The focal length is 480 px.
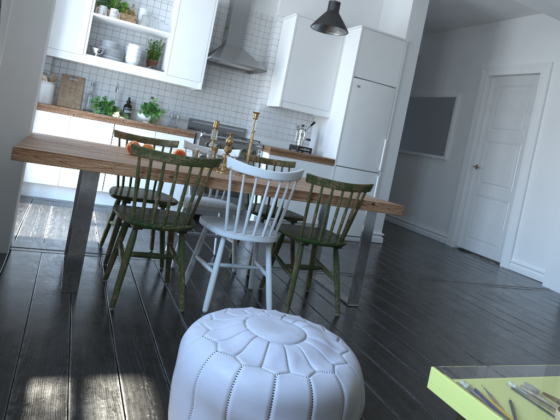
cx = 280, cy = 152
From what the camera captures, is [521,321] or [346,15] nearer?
[521,321]

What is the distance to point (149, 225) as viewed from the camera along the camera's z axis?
2.39 m

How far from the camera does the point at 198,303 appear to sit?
2.67 meters

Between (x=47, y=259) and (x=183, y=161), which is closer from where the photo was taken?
(x=183, y=161)

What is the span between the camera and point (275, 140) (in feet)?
18.9

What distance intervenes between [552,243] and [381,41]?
110 inches

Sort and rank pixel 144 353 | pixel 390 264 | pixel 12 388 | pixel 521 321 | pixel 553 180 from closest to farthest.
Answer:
pixel 12 388 < pixel 144 353 < pixel 521 321 < pixel 390 264 < pixel 553 180

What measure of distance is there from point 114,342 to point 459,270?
396 centimetres

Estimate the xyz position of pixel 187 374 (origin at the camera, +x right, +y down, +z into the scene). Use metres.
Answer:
(-0.26, 0.64, 1.38)

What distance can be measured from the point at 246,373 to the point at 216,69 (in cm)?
454

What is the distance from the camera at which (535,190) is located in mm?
5540

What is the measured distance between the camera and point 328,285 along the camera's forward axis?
3.48 m

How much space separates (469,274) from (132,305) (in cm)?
366

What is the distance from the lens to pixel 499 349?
2.90 metres

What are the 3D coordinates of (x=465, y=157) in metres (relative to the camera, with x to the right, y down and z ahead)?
(2.53, 0.07, 6.55)

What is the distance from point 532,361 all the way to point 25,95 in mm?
3344

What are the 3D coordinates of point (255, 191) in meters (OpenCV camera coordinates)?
(-0.13, 0.21, 2.65)

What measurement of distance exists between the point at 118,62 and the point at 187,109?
964 millimetres

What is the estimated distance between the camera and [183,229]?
97.4 inches

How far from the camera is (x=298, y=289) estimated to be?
329cm

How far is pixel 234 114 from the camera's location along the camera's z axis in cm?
566

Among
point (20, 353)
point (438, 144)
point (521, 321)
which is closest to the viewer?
point (20, 353)

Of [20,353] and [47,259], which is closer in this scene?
[20,353]
